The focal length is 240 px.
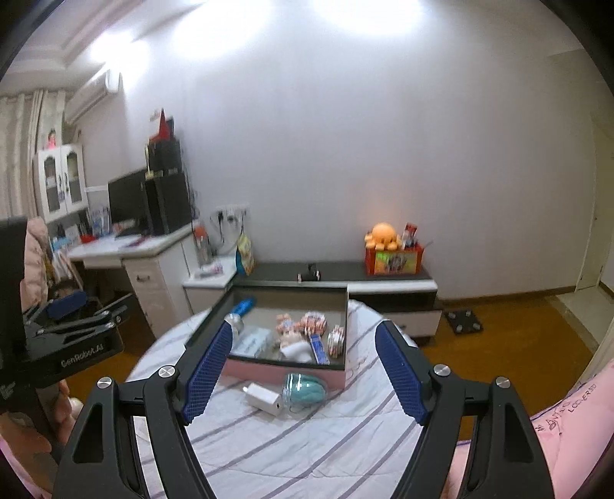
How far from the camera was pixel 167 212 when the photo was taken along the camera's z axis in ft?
3.988

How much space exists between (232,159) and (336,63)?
90.0cm

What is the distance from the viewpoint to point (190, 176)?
4.652 ft

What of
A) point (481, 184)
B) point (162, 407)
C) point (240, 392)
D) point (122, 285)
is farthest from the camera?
point (122, 285)

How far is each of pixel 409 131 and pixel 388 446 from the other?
4.862 feet

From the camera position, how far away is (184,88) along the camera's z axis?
115.6 centimetres

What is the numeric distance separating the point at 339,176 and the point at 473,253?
3.640ft

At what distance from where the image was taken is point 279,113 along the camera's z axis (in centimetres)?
120.3

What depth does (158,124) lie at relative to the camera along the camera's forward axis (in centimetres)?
105.2

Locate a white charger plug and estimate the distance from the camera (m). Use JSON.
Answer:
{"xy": [264, 397], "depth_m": 0.293}

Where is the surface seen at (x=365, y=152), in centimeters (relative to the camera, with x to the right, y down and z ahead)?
(36.8, -64.9, 124.6)

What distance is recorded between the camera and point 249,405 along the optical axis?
31.3cm

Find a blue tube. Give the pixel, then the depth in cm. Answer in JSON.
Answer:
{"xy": [242, 307], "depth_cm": 53.4}

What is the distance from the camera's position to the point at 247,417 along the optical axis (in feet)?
0.957

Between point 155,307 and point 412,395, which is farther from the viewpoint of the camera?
point 155,307

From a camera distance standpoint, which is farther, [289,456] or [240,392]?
[240,392]

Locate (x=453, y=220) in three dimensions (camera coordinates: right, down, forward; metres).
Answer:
(1.007, -0.282, 1.327)

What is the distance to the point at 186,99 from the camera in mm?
1194

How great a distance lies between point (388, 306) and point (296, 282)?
0.530 metres

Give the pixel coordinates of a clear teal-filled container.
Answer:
(304, 391)

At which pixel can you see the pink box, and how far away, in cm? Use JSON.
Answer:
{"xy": [281, 372], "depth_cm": 33.7}
